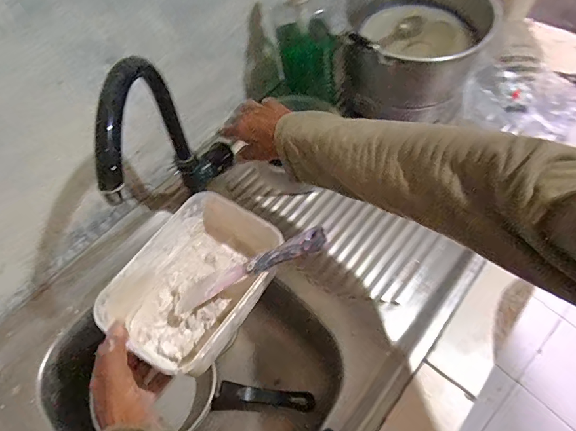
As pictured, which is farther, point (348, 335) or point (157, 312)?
point (348, 335)

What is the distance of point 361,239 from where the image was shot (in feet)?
2.170

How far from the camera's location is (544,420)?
1.231 meters

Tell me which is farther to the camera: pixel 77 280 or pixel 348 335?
pixel 77 280

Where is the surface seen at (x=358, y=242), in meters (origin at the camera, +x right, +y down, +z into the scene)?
(0.120, 0.045, 0.665)

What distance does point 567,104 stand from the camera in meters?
0.706

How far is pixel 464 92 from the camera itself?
0.738 m

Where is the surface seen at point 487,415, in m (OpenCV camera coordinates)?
(0.640, 0.644, 1.261)

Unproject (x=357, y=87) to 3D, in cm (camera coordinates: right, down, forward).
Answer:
(12.3, -22.8, 69.8)

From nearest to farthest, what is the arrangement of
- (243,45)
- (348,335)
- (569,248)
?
(569,248) < (348,335) < (243,45)

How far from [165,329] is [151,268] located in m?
0.077

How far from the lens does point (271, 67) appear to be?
73.0 cm

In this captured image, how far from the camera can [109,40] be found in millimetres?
488

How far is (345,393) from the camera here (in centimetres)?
54.5

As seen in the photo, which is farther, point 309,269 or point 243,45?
point 243,45

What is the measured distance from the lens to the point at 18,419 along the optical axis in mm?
515

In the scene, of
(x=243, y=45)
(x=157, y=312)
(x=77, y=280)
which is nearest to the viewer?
(x=157, y=312)

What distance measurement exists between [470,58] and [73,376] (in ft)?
2.757

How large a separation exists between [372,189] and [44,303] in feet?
1.709

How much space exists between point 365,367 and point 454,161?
338mm

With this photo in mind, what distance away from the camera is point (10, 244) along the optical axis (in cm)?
53.7

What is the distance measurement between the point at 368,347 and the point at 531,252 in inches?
12.28

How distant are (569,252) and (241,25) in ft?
1.917
